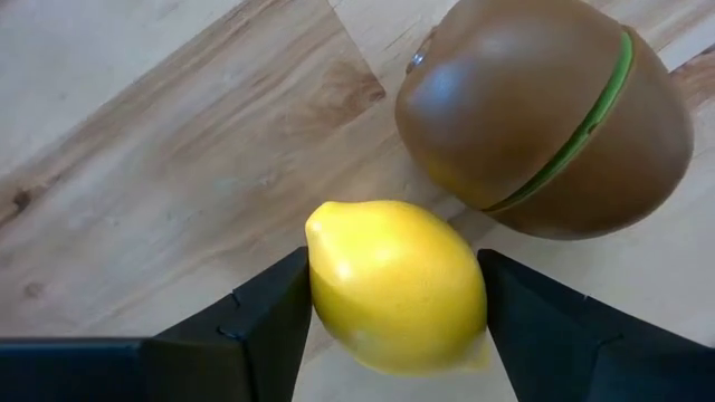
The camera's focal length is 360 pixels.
How is the lemon positioned relative to the gripper's fingertips? Answer with x, y, z in mm, where the camera axes are x right, y up, z forward.
(-2, 4, -29)
Give three numbers, x, y, z, in mm: the position of the kiwi relative to the camera, with axes x right, y up, z forward.
(47, 18, 70)
